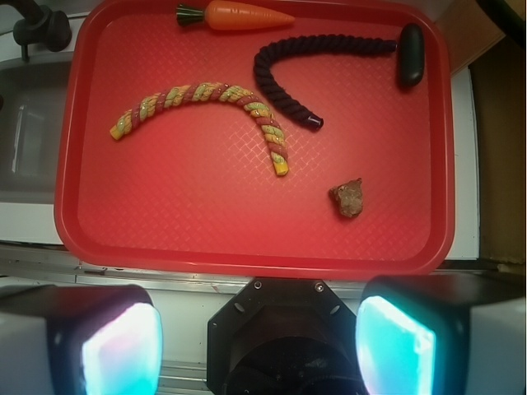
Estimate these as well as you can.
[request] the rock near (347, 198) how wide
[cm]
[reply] 2.8
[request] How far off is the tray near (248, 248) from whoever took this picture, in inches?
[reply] 11.1
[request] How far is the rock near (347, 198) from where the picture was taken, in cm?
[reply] 25.7
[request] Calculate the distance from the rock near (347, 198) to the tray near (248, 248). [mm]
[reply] 110
